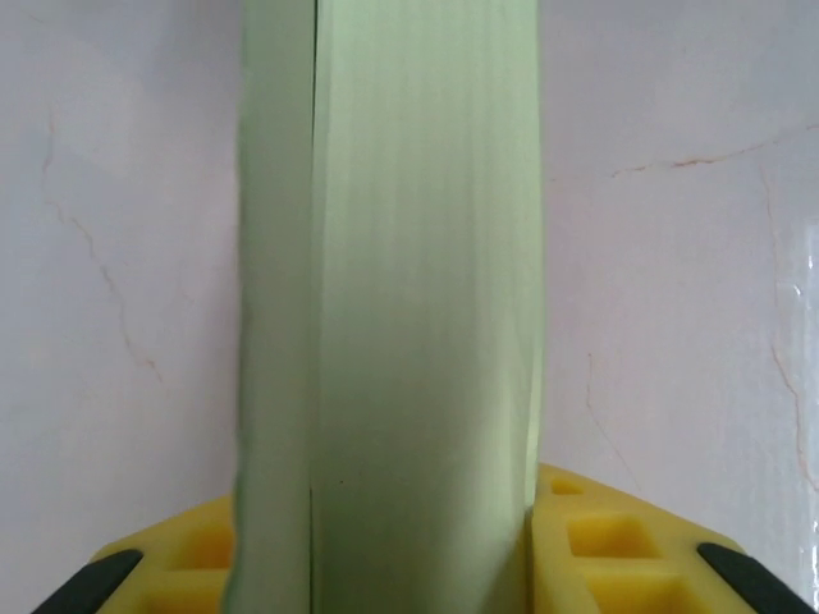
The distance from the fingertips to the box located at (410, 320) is 0.05 m.
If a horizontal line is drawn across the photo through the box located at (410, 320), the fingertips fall below it.
